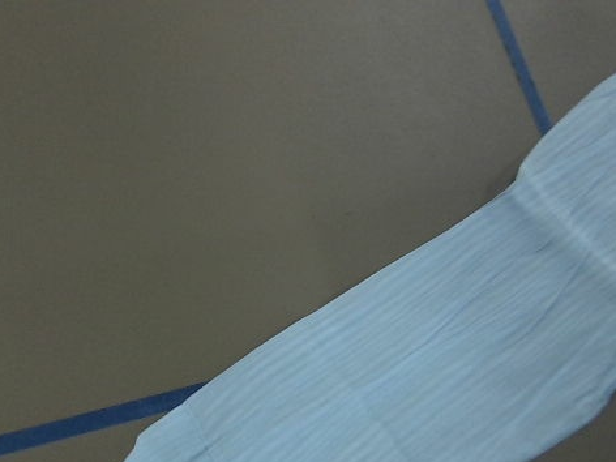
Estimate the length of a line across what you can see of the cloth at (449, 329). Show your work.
Physical size ≈ 13.1 cm
Endpoints: (395, 261), (544, 449)
Size in pixels = √((544 − 395)² + (449 − 261)²) = 240 px
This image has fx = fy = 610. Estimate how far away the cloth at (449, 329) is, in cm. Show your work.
Distance from the camera = focal length × physical size ÷ size in pixels = 610 × 13.1 ÷ 240 = 33.3 cm
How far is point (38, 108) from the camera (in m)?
0.34
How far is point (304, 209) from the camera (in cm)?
34.6
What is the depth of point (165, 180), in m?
0.34
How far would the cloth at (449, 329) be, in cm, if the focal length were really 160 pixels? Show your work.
Distance from the camera = focal length × physical size ÷ size in pixels = 160 × 13.1 ÷ 240 = 8.7 cm
